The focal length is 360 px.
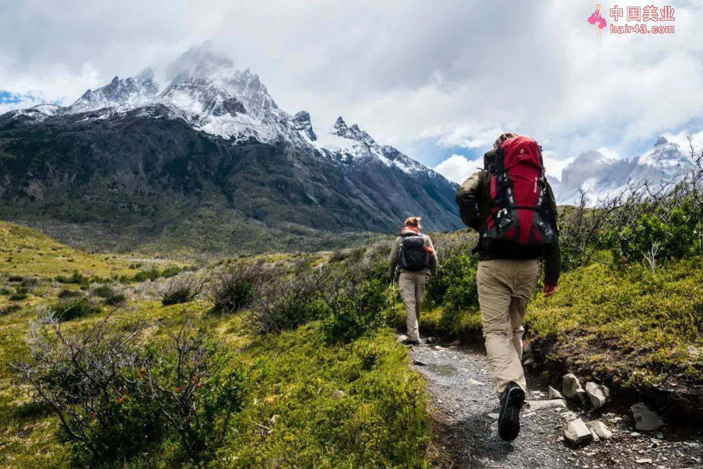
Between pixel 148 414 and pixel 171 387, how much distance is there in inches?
22.8

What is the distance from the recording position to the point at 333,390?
4520mm

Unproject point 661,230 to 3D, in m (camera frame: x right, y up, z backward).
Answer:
(5.44, 0.07, -6.34)

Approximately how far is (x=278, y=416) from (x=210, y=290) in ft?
34.7

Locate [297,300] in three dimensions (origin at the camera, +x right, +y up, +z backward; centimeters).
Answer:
(-136, -168, -916)

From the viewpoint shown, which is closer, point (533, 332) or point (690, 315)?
point (690, 315)

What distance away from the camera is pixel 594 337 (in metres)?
4.64

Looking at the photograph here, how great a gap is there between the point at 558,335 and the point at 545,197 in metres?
2.36

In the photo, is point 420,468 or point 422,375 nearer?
point 420,468

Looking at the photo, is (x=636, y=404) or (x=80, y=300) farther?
(x=80, y=300)

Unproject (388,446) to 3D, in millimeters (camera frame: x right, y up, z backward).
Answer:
(328, -1861, -3168)

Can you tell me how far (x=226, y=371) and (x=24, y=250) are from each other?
42.0 meters

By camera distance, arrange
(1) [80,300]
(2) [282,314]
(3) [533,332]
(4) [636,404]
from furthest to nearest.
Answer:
1. (1) [80,300]
2. (2) [282,314]
3. (3) [533,332]
4. (4) [636,404]

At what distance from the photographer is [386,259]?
15.0 metres

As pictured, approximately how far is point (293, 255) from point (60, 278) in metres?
19.9

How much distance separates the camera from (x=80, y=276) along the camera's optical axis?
25531mm

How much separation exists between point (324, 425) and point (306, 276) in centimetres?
791

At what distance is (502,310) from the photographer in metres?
3.85

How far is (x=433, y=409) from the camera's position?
4.09m

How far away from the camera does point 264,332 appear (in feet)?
28.0

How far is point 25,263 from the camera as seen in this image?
96.0 ft

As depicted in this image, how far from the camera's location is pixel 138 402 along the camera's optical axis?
4.38 metres

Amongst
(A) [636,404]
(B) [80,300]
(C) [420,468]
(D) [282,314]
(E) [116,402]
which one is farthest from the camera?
(B) [80,300]
